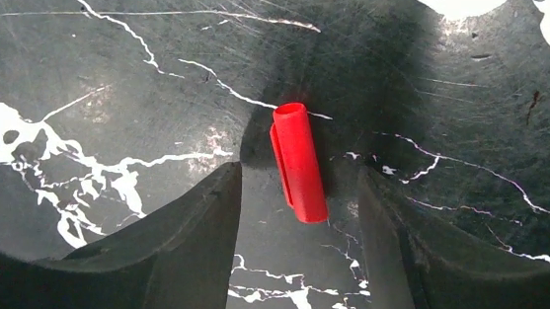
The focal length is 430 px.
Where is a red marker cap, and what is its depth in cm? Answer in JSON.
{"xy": [296, 160], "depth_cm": 13.9}
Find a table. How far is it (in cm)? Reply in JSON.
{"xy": [485, 80], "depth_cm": 13.1}
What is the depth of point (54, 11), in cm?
14.1
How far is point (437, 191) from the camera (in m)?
0.15
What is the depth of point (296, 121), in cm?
13.4
